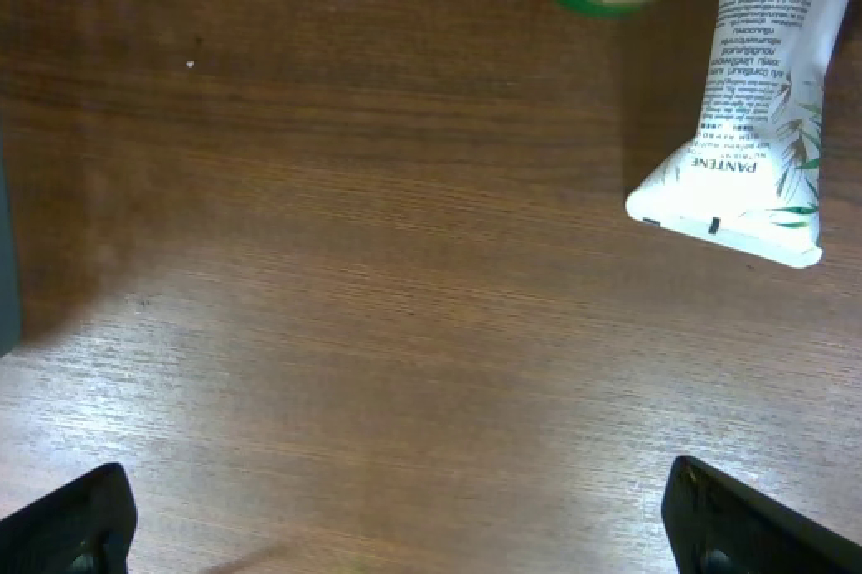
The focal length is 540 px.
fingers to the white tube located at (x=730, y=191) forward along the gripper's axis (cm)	13
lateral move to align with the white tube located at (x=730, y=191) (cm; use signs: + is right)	13
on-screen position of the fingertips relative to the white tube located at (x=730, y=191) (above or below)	below
